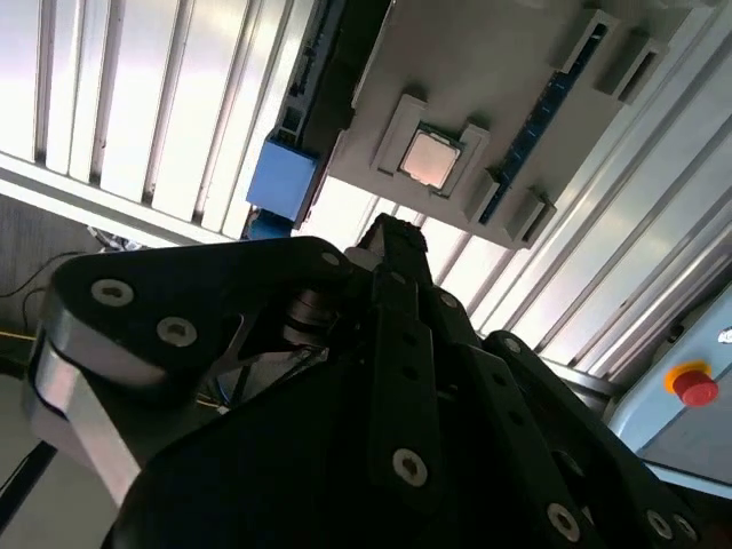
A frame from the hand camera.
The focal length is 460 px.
Operator: From the camera, how far is the spot at pixel (677,249)?
1: 14.2 inches
2: 22.5 inches
Robot: 1
Operator: camera to the spot at pixel (571,237) distance pls
1: 4.3 inches
2: 14.1 inches
3: 2.4 inches
4: 7.8 inches
Robot: 2
Operator: What's the distance from my viewpoint to the spot at pixel (715,295)?
1: 26.6 inches
2: 14.6 inches
Robot: 2
Operator: Taking depth into account, what's the distance between the spot at pixel (461,244) and the spot at pixel (571,237)?
1: 5.1 inches
2: 3.4 inches
Robot: 2
